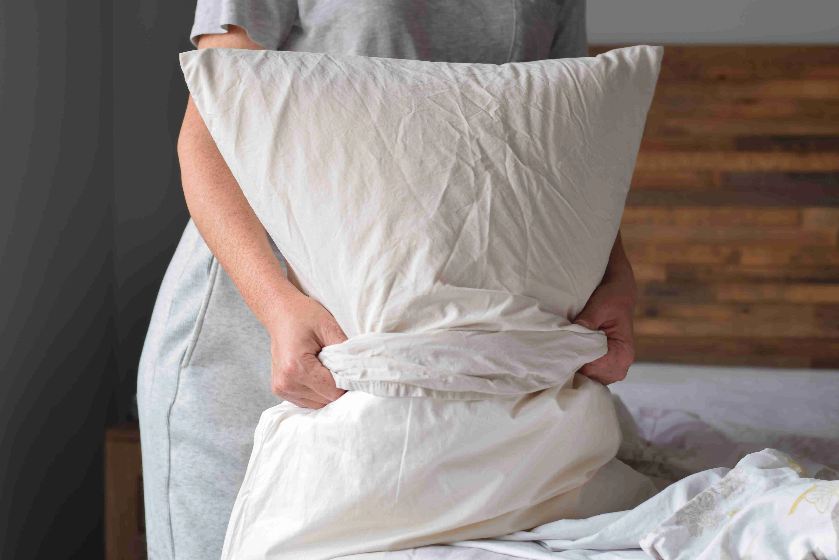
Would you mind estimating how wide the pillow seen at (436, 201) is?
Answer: 45.0 centimeters
